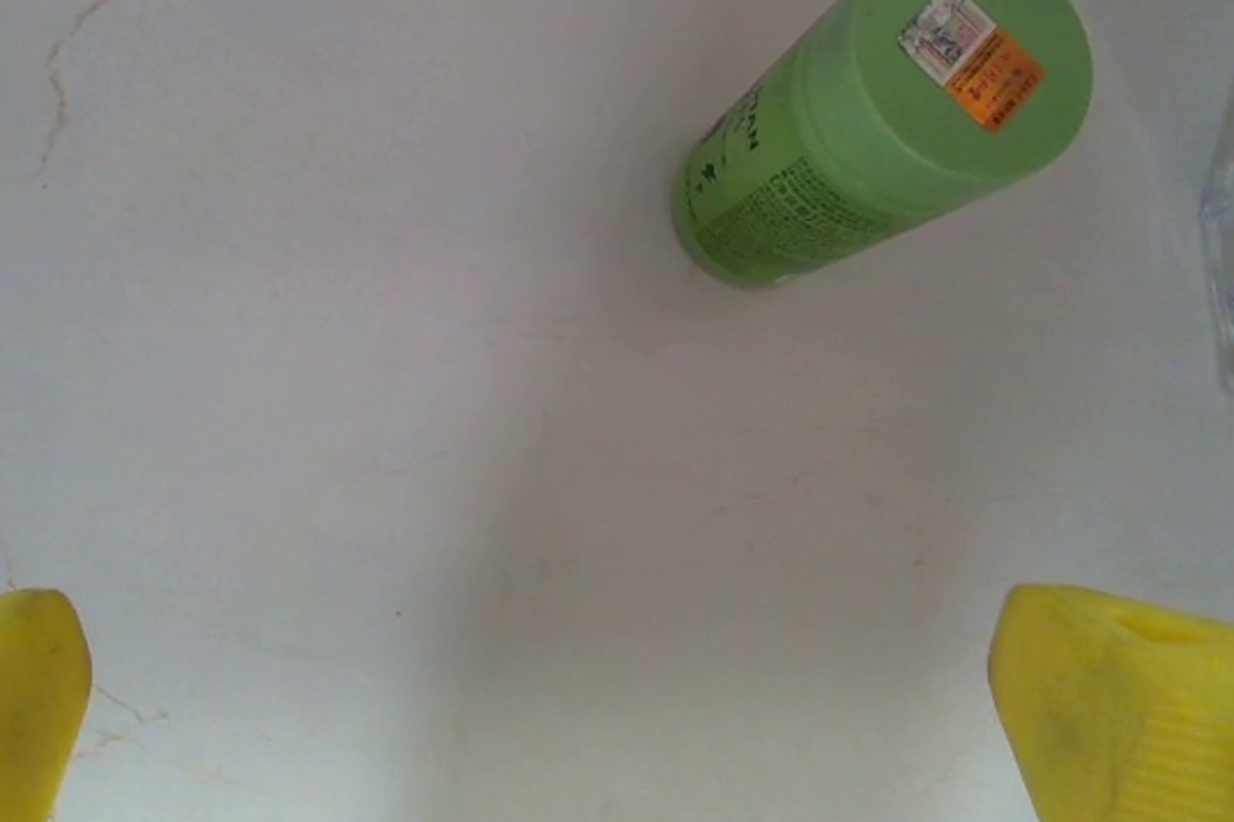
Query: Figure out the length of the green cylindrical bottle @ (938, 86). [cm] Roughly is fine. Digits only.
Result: 11
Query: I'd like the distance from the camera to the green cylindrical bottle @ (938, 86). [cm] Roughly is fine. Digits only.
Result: 16
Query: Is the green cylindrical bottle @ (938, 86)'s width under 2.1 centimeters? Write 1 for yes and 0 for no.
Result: 0
